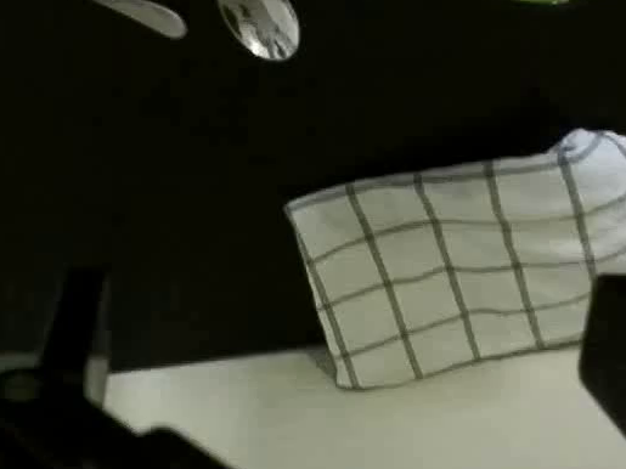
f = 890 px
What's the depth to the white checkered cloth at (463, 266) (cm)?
Approx. 55.2 centimeters
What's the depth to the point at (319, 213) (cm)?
Approx. 53.0 centimeters
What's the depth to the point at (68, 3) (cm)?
Approx. 45.1 centimeters
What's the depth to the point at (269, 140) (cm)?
Approx. 51.2 centimeters
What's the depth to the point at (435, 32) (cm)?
Approx. 47.8 centimeters
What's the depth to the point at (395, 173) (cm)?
Approx. 53.1 centimeters
